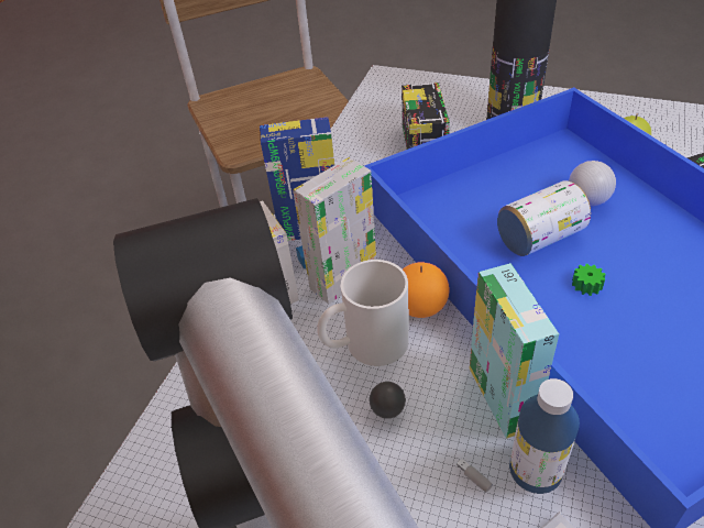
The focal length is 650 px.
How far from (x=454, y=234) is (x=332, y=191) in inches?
10.02

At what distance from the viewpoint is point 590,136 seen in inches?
42.17

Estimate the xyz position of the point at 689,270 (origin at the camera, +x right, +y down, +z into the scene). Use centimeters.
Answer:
(45.3, 0.8, 86.3)

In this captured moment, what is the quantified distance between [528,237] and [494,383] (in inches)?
9.41

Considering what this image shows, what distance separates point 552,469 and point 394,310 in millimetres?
232

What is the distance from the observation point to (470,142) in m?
1.02

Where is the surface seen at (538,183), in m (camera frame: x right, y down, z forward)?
(0.292, -0.127, 1.015)

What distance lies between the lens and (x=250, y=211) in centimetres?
47.4

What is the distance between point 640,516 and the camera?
64.0cm

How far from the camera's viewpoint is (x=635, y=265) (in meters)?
0.88

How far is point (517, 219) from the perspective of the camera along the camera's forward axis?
33.88 inches

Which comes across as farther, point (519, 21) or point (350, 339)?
point (519, 21)

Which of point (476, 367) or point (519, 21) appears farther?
point (519, 21)

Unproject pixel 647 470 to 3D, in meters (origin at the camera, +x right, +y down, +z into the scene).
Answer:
(0.275, 0.192, 0.600)

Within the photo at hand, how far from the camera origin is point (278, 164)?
0.87 metres

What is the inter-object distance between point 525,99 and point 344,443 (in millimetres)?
800

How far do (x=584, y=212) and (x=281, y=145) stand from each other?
418mm

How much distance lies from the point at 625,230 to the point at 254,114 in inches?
50.68

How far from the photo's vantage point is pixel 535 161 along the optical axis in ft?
3.46

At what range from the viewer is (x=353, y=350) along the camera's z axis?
794mm
